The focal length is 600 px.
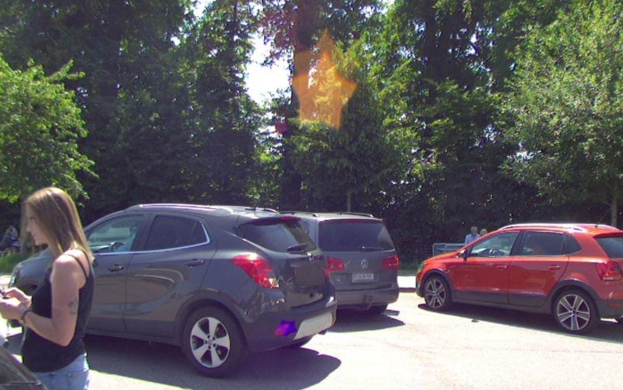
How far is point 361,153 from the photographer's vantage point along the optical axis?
1835 centimetres

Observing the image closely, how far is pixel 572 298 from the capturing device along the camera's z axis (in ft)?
28.0

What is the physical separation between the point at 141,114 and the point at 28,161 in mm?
10771

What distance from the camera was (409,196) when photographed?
2502cm

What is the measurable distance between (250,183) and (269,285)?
71.7ft

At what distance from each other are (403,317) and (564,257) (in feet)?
8.05

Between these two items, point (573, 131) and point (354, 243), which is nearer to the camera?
point (354, 243)

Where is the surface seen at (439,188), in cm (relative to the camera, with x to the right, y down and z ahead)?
(555, -25, 2670)

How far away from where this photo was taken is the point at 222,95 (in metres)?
26.8

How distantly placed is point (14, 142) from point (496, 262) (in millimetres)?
14598

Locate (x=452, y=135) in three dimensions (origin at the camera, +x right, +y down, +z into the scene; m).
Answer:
(5.82, -2.33, 25.51)

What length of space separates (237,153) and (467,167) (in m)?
11.6

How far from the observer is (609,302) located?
8.05m

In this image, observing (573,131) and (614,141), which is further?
(573,131)

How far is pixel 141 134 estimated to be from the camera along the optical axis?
88.2 feet

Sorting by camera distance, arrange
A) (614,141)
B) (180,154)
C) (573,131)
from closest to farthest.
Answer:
1. (614,141)
2. (573,131)
3. (180,154)

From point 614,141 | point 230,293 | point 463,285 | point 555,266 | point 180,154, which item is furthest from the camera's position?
point 180,154

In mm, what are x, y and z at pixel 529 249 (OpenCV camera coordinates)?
(3240, 784, 9152)

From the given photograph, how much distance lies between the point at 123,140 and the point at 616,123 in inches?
737

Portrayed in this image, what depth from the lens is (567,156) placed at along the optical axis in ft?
64.5

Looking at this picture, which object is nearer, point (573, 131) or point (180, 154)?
point (573, 131)

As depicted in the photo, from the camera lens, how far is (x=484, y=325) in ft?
28.8

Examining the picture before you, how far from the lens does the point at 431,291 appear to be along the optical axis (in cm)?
1048
